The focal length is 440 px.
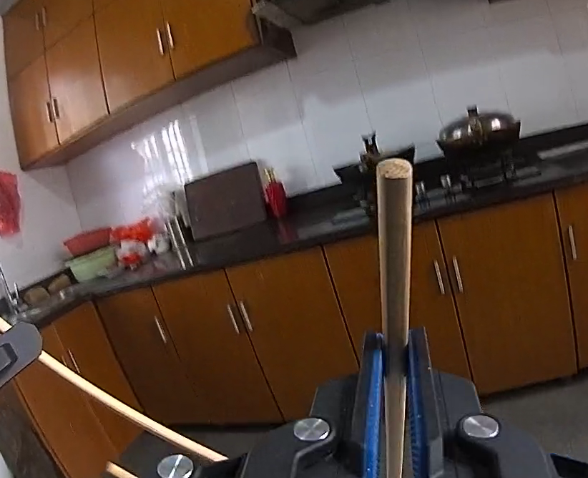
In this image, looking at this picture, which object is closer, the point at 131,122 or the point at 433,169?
the point at 433,169

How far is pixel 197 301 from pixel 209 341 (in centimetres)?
16.4

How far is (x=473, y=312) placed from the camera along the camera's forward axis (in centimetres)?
129.2

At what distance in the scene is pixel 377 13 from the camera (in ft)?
5.507

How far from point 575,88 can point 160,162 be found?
198.7 cm

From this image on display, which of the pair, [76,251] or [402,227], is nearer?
[402,227]

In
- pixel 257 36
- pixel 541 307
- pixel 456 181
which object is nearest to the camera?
pixel 541 307

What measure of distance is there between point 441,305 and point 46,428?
154.4 cm

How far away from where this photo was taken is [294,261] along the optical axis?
1.444 m

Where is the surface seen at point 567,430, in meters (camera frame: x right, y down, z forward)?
(0.799, 0.602, 1.066)

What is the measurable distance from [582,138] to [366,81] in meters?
0.944

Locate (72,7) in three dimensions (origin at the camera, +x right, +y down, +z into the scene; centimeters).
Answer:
(-116.5, -109.4, 177.4)

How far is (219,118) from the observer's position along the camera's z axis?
2.038 meters

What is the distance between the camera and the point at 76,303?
5.720ft

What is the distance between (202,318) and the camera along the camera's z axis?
5.352 feet

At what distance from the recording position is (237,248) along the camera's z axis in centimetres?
164.3

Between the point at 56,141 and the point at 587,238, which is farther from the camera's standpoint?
the point at 56,141

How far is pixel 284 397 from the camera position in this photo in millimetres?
1611

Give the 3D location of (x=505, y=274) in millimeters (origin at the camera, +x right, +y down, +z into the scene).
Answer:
(635, 111, 1229)

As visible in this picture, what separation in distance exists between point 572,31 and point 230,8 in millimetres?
1383

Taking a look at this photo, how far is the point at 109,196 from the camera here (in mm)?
2391

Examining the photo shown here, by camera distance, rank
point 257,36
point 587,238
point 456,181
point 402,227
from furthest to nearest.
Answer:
point 257,36
point 456,181
point 587,238
point 402,227

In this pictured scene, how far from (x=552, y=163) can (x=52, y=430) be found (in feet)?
6.903
